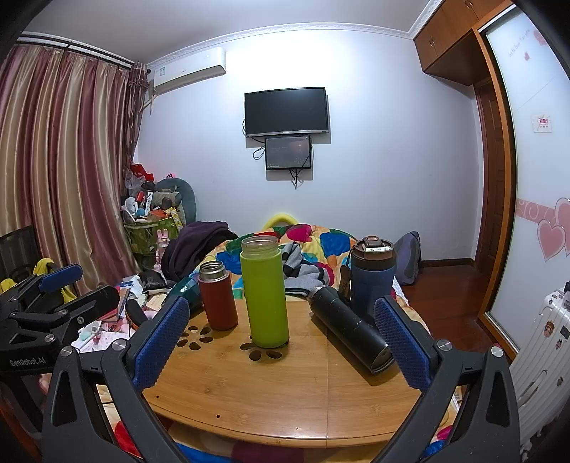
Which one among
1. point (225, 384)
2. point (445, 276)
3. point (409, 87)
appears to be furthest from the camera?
point (445, 276)

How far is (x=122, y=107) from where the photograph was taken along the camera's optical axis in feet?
5.260

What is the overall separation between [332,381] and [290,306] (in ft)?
0.749

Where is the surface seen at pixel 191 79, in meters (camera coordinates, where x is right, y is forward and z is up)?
(-0.942, 1.761, 1.686)

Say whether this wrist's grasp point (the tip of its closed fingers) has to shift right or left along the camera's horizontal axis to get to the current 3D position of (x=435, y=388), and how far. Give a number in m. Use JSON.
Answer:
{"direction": "right", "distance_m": 0.049}

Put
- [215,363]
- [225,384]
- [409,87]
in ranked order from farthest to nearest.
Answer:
[409,87] > [215,363] > [225,384]

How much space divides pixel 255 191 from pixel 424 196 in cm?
166.6

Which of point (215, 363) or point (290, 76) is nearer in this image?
point (215, 363)

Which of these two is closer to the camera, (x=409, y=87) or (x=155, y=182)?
(x=409, y=87)

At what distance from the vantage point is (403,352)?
77 millimetres

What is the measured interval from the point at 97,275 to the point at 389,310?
2.098 meters

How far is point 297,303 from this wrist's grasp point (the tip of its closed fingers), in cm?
36.9

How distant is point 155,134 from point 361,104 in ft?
7.156

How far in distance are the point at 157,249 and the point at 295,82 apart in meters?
1.854

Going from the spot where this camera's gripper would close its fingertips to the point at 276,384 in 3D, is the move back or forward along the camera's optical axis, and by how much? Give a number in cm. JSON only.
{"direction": "forward", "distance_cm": 13.0}

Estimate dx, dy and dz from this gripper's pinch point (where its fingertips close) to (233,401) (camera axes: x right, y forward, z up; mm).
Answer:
(-62, 100, -183)

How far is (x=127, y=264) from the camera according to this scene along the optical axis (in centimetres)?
172.8

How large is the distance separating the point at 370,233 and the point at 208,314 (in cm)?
189.8

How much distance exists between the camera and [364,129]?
1.734 metres

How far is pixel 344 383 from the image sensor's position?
249mm

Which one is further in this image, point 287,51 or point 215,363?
point 287,51

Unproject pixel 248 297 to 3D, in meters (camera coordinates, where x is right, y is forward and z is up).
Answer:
(-0.047, 0.327, -0.092)

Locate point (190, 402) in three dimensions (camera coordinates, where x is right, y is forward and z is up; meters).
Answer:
(-0.121, 0.219, -0.225)

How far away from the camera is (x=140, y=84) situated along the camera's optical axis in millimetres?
1693

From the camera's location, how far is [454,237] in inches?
72.48

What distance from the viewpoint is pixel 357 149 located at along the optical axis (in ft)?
5.892

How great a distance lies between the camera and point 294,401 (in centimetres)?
22.7
